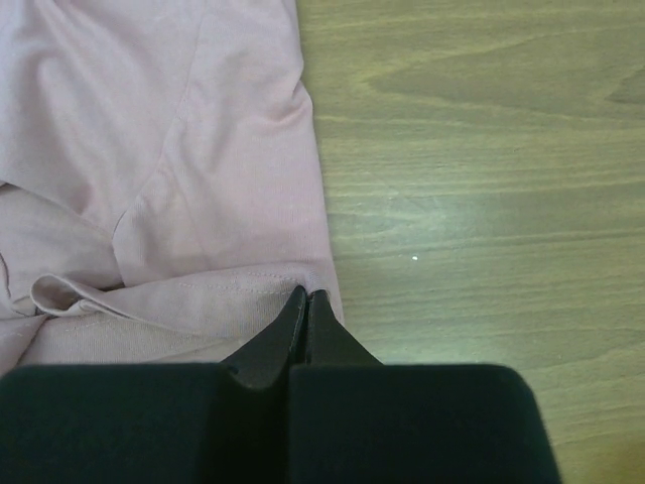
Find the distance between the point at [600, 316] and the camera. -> About 21.6 cm
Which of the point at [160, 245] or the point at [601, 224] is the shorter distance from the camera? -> The point at [160, 245]
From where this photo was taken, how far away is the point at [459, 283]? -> About 20.9 cm
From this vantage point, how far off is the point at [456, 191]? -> About 20.8 cm
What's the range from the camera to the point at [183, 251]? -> About 18.6 cm
